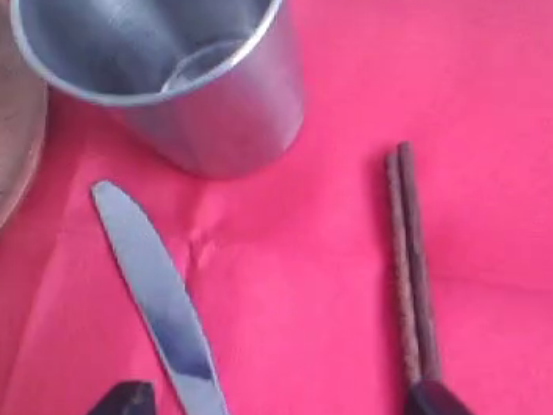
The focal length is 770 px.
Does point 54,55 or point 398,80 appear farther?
point 398,80

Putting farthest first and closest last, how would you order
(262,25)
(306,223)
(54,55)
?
1. (306,223)
2. (54,55)
3. (262,25)

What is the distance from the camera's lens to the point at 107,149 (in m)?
0.28

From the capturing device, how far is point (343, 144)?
0.851ft

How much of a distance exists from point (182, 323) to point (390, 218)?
7.5 centimetres

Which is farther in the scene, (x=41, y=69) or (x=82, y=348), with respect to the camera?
(x=82, y=348)

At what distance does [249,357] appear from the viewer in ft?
0.80

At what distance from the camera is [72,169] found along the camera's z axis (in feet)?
0.91

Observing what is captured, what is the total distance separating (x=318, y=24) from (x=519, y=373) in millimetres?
136

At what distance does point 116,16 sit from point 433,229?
122 millimetres

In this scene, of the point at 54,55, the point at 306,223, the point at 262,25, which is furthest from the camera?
the point at 306,223

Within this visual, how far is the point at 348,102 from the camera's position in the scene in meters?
0.26

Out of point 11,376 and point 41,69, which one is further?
point 11,376

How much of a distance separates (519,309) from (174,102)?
0.388 ft

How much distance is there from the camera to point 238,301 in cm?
24.9

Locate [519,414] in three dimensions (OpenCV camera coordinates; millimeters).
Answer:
(69, 59, 220)

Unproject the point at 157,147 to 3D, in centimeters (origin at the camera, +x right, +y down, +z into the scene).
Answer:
(-3.7, -1.8, 23.8)

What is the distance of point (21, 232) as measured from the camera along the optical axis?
0.902 feet

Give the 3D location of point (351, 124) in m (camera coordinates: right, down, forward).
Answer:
(0.025, -0.028, 0.261)

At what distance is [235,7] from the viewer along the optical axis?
0.27 m

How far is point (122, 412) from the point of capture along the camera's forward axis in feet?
0.33

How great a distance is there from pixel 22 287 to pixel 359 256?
0.12m

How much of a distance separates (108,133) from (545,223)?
153mm
